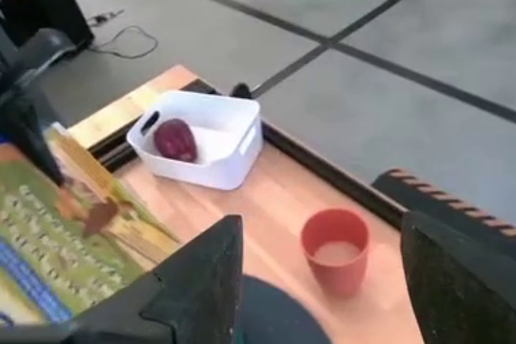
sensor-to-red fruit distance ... 73.3 cm
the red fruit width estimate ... 6.9 cm
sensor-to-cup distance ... 54.9 cm
